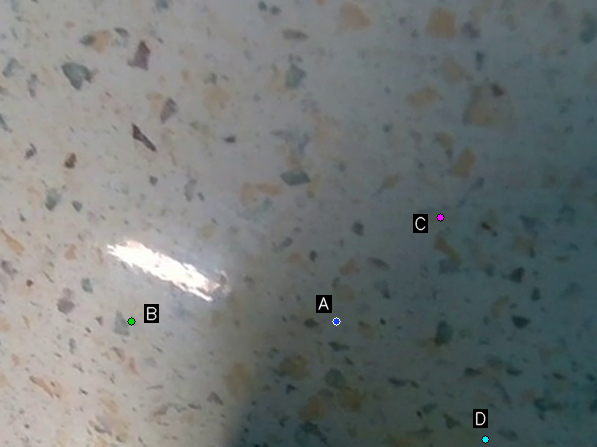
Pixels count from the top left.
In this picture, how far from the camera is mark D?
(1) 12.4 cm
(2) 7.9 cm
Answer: (2) 7.9 cm
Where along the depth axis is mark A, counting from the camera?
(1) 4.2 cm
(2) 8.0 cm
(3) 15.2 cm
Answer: (2) 8.0 cm
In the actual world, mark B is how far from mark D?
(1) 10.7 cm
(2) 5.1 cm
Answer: (2) 5.1 cm
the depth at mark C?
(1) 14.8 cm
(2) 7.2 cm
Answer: (2) 7.2 cm
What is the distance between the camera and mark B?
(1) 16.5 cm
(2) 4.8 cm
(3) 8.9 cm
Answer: (3) 8.9 cm
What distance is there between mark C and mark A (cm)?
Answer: 1.9 cm
